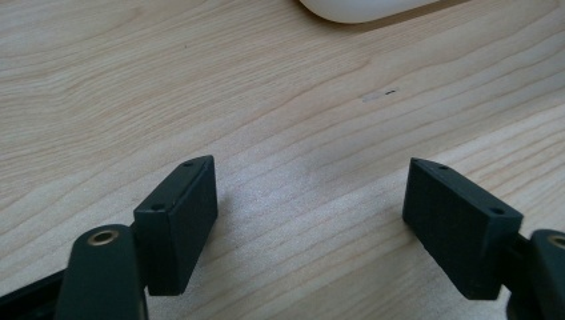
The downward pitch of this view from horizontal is 61 deg.
